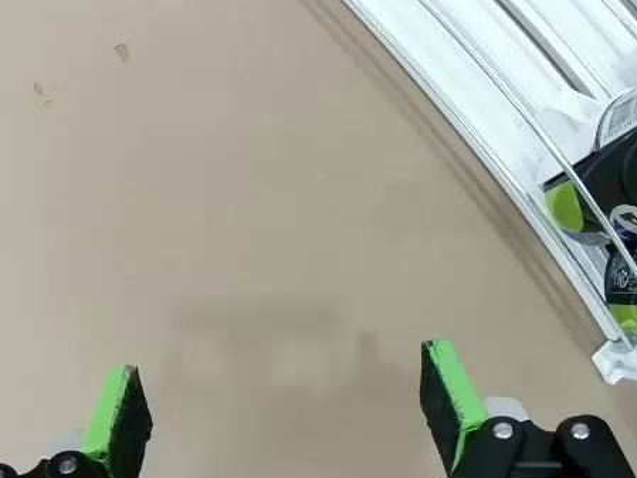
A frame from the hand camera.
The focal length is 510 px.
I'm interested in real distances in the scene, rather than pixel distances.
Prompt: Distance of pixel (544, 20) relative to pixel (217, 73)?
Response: 18.3cm.

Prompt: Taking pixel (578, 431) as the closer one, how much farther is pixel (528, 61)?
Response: 14.8cm.

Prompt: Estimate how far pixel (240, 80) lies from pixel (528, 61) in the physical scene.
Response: 15.5cm.

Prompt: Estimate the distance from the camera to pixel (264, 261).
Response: 25.2cm.

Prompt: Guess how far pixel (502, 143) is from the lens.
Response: 24.4cm.

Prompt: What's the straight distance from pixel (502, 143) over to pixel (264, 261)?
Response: 13.3cm.

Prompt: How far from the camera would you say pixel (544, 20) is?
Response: 24.8cm.

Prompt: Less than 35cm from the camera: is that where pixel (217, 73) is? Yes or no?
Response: Yes.

